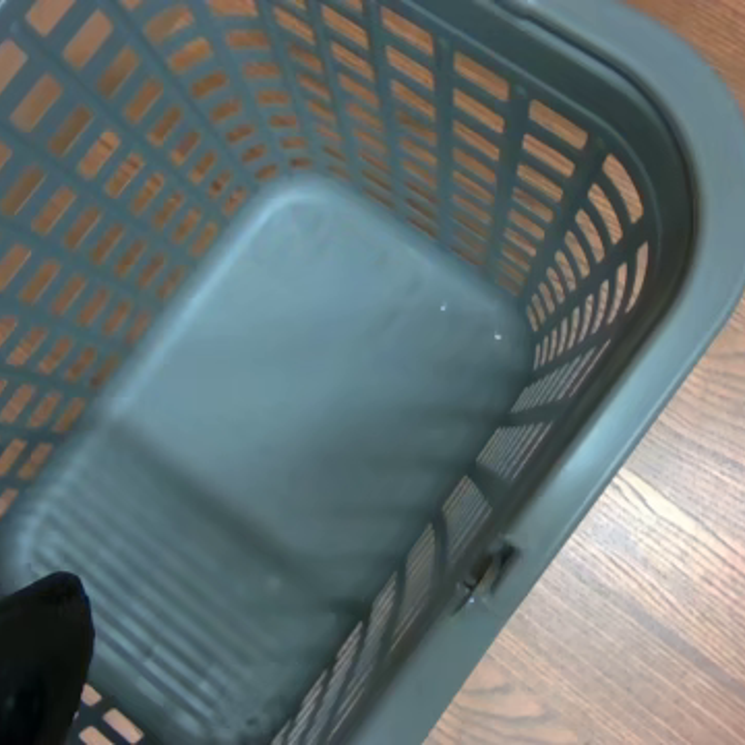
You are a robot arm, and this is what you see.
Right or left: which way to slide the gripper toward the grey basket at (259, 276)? left
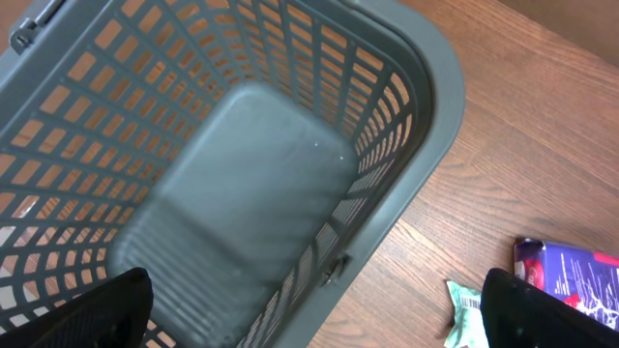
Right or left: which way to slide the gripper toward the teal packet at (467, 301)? right
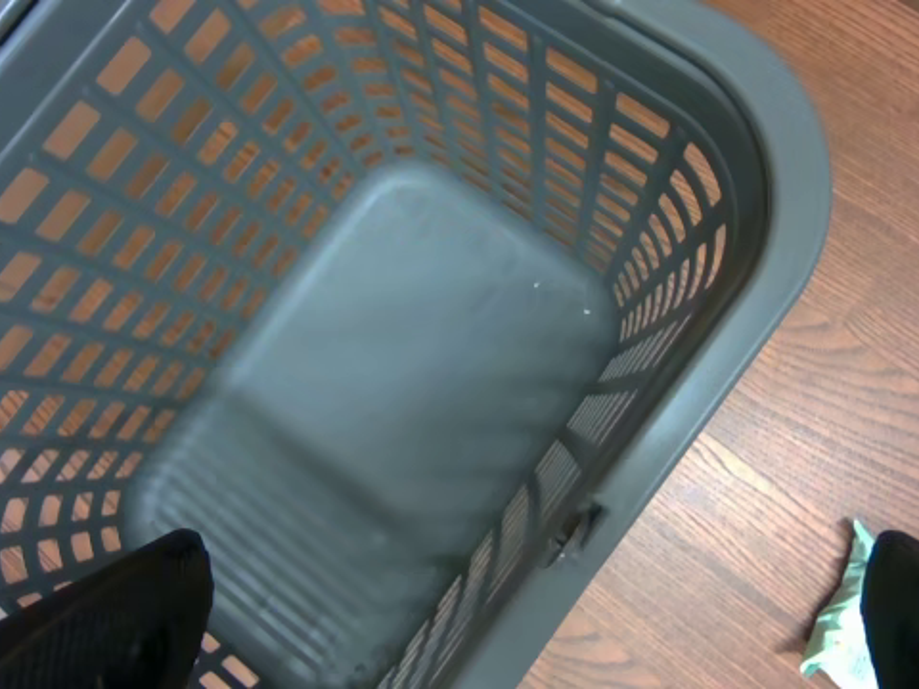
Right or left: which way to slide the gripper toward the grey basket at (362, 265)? left
